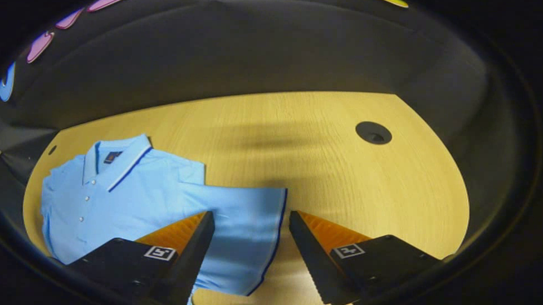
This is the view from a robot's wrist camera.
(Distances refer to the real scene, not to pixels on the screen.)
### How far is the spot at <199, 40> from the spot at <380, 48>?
About 28.9 cm.

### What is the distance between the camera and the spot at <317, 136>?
About 23.6 cm.

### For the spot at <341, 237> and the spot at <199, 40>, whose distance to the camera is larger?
The spot at <199, 40>.

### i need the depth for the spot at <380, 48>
About 20.8 cm.

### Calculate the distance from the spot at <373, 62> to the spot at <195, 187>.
About 35.3 cm.

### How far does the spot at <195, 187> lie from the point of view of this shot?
About 18.5 cm.

